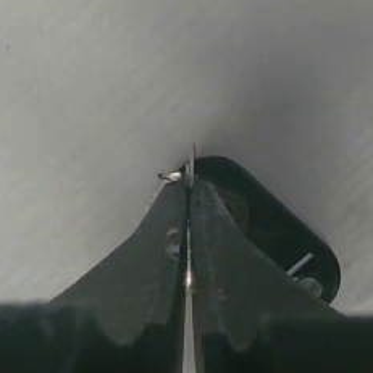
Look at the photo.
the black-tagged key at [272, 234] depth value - 15.6 cm
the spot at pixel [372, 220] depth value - 15.7 cm
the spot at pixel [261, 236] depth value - 15.6 cm
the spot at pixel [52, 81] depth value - 15.8 cm
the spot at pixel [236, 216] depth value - 15.6 cm
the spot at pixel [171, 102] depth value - 15.6 cm
